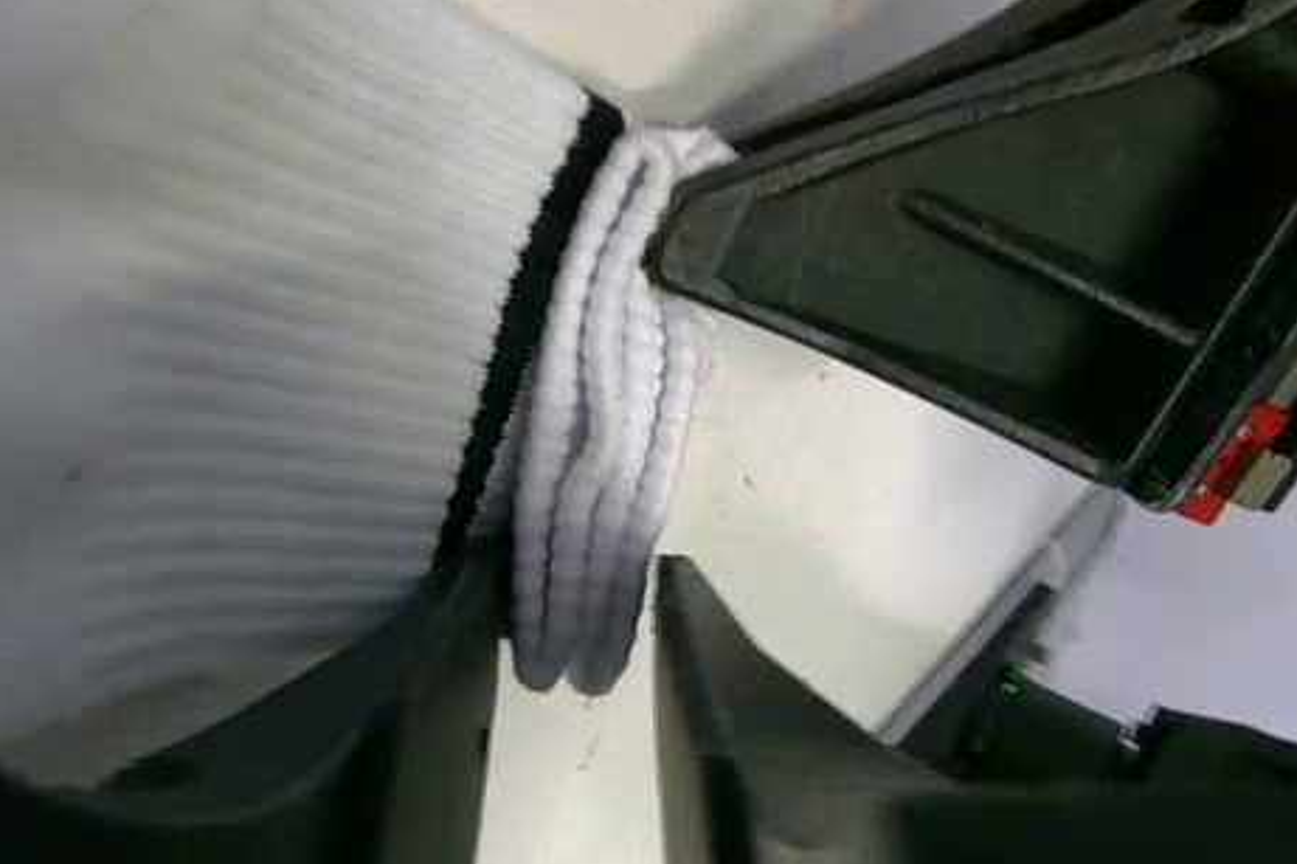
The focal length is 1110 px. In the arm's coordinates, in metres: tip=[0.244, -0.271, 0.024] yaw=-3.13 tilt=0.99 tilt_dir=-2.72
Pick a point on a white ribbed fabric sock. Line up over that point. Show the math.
White ribbed fabric sock: pixel (150, 223)
Where the gripper would land: (573, 574)
Gap right in the picture ≈ -0.040 m
Gap up in the picture ≈ 0.057 m
Picture right, in the arm's axes = (cos(yaw), sin(yaw)) = (cos(-3.13), sin(-3.13)) = (-1.000, -0.012)
Picture up, in the arm's axes = (-sin(yaw), cos(yaw)) = (0.012, -1.000)
Move = gap right * picture right + gap up * picture up = -0.040 * (-1.000, -0.012) + 0.057 * (0.012, -1.000) = (0.041, -0.057) m
Goal = tip + move = (0.244, -0.271) + (0.041, -0.057) = (0.285, -0.328) m
Distance to move = sqrt(0.041^2 + (-0.057)^2) = 0.070 m
Lined up before the move (within 0.02 m)? 0.070 >= 0.02, so no
